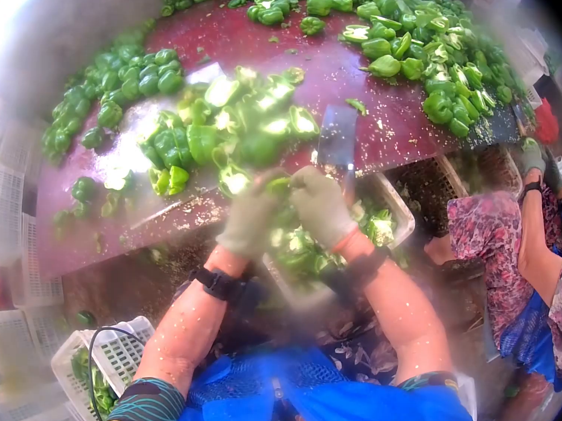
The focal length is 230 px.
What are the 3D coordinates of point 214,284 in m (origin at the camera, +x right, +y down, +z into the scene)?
(-0.085, 0.095, 0.277)

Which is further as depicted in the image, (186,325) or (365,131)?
(365,131)

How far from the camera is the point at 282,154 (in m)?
0.519

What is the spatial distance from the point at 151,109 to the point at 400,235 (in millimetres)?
774

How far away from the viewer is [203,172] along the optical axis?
52.5 cm

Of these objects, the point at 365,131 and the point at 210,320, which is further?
the point at 365,131

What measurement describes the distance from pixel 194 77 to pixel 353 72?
18.45 inches

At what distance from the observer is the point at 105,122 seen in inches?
21.07

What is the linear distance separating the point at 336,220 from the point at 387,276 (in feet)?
0.328

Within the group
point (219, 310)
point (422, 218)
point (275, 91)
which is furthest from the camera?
point (422, 218)

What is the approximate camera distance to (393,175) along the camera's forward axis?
781 millimetres

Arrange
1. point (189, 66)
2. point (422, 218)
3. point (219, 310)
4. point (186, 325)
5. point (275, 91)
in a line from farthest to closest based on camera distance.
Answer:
point (422, 218), point (189, 66), point (275, 91), point (219, 310), point (186, 325)

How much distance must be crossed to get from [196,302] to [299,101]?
1.686ft

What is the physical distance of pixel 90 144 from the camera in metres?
0.530

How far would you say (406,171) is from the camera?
738mm

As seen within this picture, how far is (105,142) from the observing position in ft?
1.918

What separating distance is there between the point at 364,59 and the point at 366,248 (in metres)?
0.589

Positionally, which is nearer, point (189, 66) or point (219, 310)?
point (219, 310)

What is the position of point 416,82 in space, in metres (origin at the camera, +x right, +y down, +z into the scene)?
(0.414, -0.386, 0.521)

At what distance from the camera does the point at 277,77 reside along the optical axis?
0.511 m

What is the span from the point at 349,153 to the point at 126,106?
28.39 inches

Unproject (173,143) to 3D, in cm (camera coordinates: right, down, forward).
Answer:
(-24.4, -15.8, 47.5)

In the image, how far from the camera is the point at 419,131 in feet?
1.633
